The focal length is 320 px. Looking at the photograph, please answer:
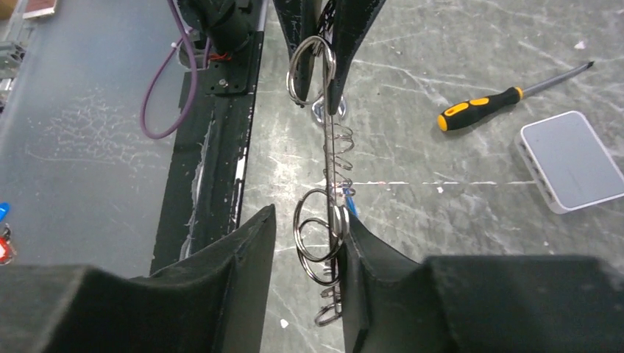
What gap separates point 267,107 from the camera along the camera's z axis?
472 millimetres

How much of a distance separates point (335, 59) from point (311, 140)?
0.31 metres

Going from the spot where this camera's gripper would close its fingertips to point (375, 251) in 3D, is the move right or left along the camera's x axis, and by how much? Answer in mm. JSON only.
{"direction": "right", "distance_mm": 22}

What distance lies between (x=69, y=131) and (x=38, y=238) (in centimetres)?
18.2

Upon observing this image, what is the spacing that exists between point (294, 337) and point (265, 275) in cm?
28.1

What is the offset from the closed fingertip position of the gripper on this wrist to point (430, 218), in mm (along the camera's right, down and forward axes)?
(138, 33, 227)

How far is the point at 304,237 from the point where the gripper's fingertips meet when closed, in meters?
0.26

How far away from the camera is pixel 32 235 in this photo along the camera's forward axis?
0.49 metres

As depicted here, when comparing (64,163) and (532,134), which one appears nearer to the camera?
(532,134)

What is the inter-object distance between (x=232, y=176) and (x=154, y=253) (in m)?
0.15

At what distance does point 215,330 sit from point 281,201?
35.7 centimetres

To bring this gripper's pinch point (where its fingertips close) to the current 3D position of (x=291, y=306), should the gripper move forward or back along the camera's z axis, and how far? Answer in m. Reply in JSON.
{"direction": "forward", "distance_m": 0.231}

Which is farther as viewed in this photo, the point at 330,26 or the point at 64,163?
the point at 64,163

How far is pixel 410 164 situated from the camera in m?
0.40

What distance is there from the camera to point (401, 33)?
46.1 centimetres

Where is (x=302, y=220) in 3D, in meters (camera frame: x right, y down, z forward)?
(-0.019, 0.058, 0.410)

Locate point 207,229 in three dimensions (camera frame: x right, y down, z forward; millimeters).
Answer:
(-149, 74, 431)

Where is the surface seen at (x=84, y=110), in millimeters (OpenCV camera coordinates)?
(-403, -112, 548)

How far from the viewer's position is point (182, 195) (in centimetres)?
45.2

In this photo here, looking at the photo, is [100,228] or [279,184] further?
[100,228]

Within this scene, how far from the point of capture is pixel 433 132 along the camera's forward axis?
0.41 meters

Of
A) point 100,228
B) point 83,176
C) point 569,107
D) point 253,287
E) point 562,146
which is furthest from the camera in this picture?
point 83,176

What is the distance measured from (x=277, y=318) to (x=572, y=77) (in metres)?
0.47

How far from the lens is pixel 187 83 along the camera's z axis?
0.51 metres

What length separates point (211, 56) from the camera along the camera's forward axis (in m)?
0.51

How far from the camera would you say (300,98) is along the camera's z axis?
0.524ft

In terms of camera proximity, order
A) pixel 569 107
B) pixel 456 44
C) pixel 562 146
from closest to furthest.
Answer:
pixel 562 146 < pixel 569 107 < pixel 456 44
